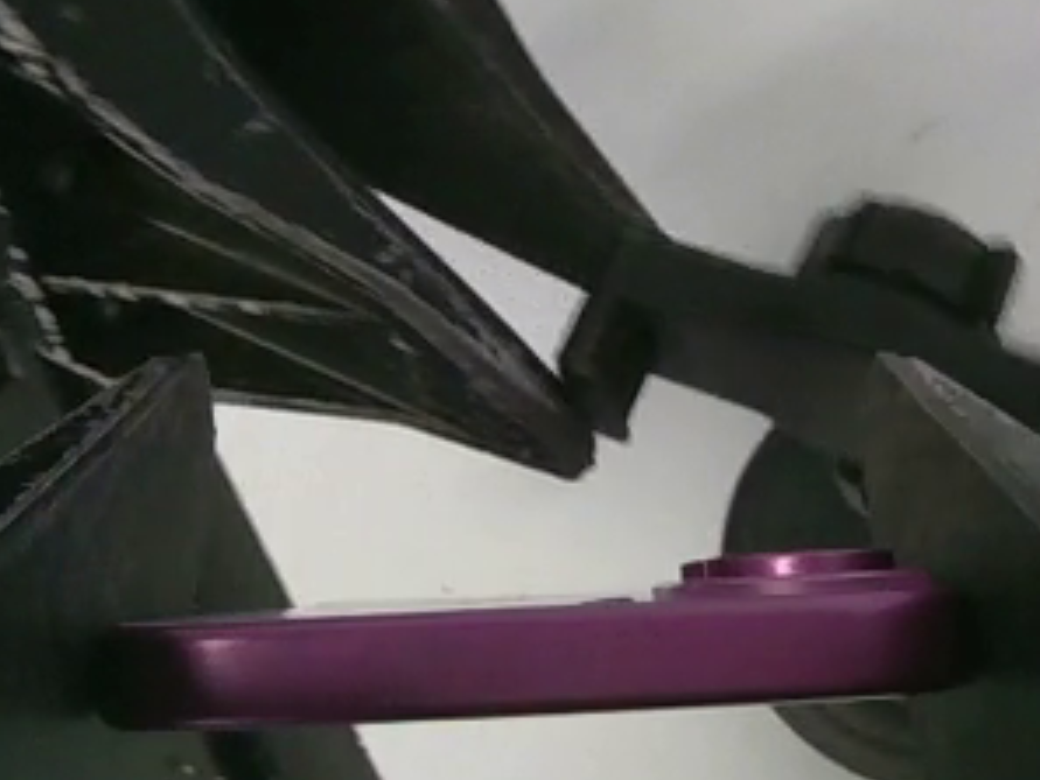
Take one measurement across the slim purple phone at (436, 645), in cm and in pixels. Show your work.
Actual size ~ 6.8 cm
Edge pixels: (102, 664), (955, 618)
Size in the image = sqrt((955 - 102)**2 + (664 - 618)**2) = 854 px
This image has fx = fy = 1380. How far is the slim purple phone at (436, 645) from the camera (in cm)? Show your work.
Distance = focal length * actual size / size in the image = 1380 * 6.8 / 854 = 11.0 cm
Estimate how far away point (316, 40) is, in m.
0.20
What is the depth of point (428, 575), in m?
0.41
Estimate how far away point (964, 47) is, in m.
0.41
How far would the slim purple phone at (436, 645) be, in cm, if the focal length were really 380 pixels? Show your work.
Distance = focal length * actual size / size in the image = 380 * 6.8 / 854 = 3.0 cm
